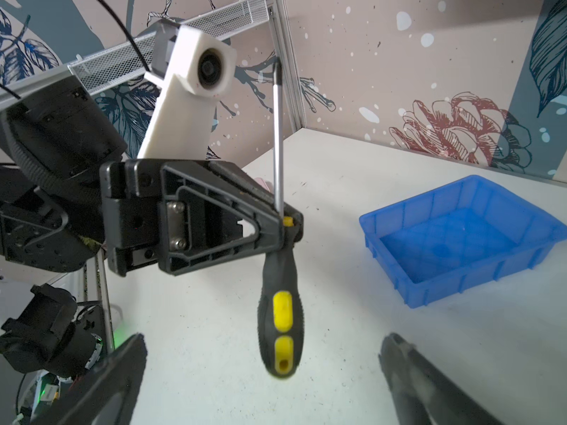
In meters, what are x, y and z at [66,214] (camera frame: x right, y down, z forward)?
(-0.179, 0.001, 0.182)

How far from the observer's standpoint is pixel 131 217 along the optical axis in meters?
0.130

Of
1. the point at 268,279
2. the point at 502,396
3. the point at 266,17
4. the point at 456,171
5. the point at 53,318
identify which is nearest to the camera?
the point at 268,279

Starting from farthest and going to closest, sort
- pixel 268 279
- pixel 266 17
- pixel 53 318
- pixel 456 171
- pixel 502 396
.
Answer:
pixel 266 17, pixel 456 171, pixel 53 318, pixel 502 396, pixel 268 279

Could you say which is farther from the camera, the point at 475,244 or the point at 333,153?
the point at 333,153

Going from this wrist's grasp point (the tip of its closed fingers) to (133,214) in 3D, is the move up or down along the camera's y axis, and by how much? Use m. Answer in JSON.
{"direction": "up", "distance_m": 0.049}

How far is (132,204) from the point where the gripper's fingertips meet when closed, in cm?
10.2

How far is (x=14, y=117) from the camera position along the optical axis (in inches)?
5.43

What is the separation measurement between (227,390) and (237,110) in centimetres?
66.5

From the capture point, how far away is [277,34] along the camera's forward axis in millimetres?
696

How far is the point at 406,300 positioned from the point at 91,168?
375 millimetres

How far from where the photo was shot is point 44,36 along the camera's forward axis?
0.415 meters

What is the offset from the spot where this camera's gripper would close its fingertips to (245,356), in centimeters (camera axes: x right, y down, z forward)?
(-4.7, 14.0, 24.2)

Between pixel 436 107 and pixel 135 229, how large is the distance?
61.8 cm

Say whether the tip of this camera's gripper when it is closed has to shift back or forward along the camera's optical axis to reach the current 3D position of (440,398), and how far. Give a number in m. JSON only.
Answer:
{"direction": "back", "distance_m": 0.026}

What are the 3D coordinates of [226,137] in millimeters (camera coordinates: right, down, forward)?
(-183, -220, 738)

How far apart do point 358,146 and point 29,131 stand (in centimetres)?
63.8

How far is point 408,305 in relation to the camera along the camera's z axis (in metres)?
0.336

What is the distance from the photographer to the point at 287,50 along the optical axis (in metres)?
0.726

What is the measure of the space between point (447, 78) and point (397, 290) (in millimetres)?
410

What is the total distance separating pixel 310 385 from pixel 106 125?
335 mm

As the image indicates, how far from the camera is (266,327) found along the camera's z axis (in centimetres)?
12.2

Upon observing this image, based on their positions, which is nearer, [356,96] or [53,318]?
[53,318]

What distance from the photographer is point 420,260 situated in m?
0.378

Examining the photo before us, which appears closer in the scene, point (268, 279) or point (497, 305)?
point (268, 279)

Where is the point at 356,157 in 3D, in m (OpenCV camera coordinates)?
(0.182, -0.130, 0.620)

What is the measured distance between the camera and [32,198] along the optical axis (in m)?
0.193
